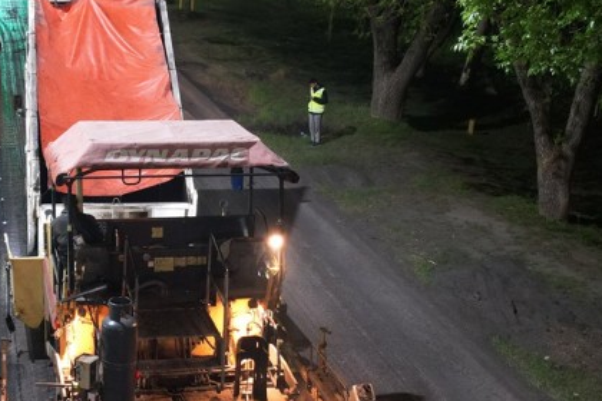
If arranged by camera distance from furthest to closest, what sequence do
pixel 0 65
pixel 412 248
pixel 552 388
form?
1. pixel 0 65
2. pixel 412 248
3. pixel 552 388

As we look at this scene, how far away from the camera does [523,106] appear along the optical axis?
26.9 meters

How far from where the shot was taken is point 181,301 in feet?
31.9

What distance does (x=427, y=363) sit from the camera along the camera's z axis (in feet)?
39.3

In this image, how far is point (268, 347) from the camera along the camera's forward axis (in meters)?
9.41

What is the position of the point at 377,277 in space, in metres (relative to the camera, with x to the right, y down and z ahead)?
(1.11, 1.15, 14.47)

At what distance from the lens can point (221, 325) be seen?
984 cm

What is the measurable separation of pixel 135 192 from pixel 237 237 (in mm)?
3571

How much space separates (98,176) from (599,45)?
6.55m

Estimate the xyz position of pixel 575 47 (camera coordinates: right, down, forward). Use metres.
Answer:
(3.50, -1.96, 13.18)

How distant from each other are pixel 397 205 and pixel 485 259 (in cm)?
279

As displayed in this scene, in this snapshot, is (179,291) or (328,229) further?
(328,229)

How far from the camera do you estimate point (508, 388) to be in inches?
451

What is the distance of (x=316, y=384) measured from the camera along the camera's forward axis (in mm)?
9707

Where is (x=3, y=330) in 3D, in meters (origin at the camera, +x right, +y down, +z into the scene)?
(-3.86, 1.69, 12.01)

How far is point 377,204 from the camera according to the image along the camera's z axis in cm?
1778

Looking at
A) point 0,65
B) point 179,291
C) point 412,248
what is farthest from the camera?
point 0,65

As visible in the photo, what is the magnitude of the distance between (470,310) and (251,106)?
41.5ft

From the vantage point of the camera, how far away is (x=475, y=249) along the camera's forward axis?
51.6ft

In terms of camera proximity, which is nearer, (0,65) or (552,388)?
(552,388)

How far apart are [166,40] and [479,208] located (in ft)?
20.9

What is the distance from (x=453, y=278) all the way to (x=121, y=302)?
7.10 metres

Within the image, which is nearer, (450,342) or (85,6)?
(450,342)
